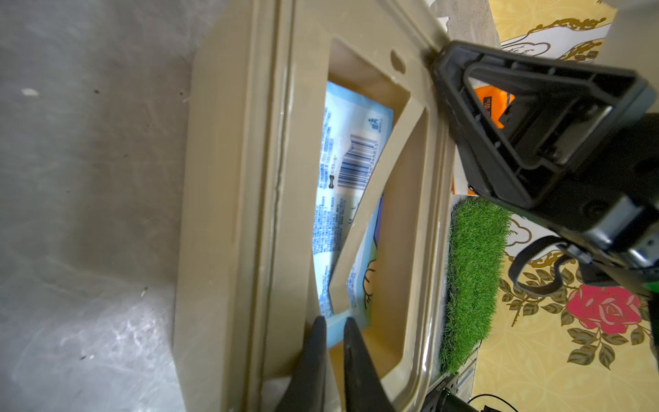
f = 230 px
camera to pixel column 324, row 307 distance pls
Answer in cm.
12.5 centimeters
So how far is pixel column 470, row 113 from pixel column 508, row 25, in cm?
64.7 centimeters
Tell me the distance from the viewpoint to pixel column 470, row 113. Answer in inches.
5.1 inches
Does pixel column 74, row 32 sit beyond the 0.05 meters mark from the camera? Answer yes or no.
yes
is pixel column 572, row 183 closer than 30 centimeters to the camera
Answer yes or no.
yes
